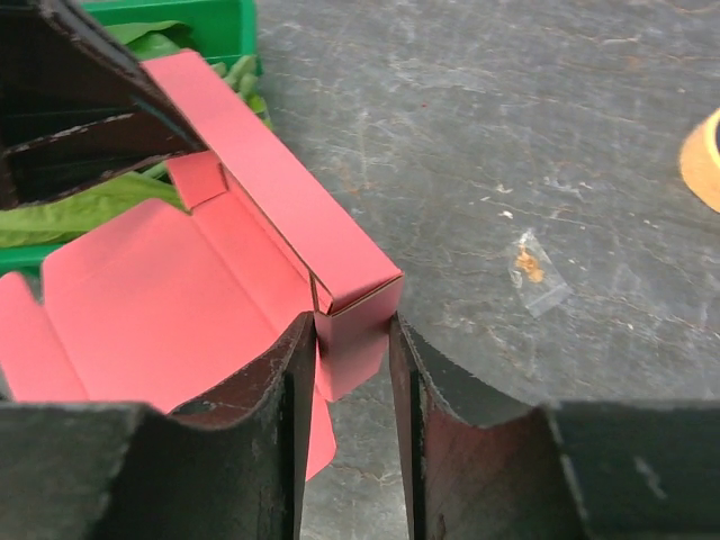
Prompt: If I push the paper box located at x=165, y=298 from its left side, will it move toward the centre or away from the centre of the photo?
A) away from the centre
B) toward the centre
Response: B

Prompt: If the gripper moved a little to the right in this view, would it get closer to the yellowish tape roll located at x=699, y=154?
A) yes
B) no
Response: A

